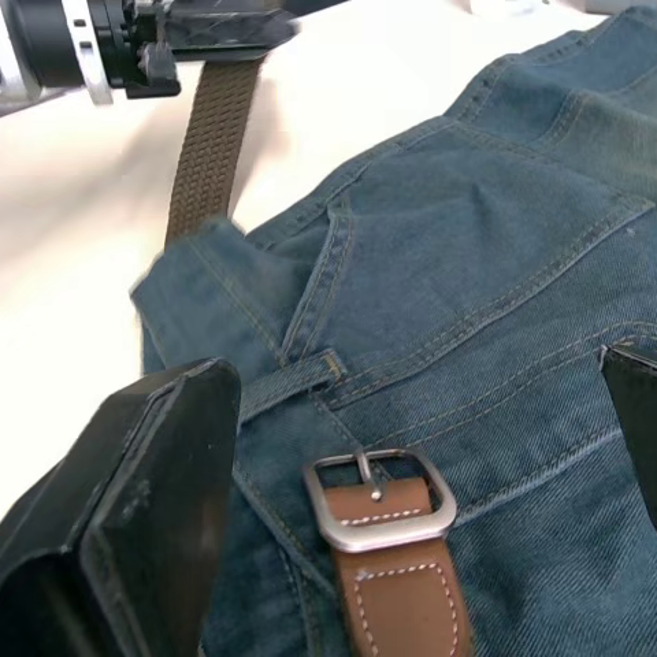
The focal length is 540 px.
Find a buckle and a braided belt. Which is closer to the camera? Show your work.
Buckle: pixel (381, 497), depth ≈ 16.7 cm
Braided belt: pixel (210, 149), depth ≈ 30.1 cm
Compare the depths: 16.7 < 30.1
Answer: buckle
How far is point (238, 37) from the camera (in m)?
0.268
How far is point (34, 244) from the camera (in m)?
0.341
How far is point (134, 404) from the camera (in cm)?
7.0
